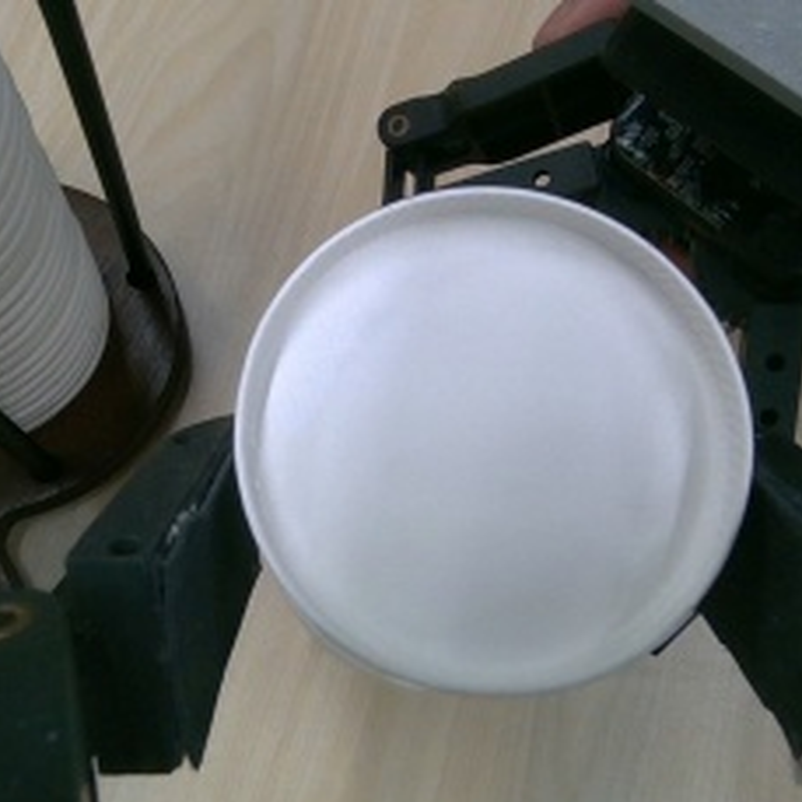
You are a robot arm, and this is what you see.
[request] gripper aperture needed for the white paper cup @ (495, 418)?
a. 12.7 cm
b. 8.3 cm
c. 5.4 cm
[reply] c
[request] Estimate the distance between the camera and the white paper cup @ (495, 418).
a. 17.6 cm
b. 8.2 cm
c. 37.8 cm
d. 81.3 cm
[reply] b
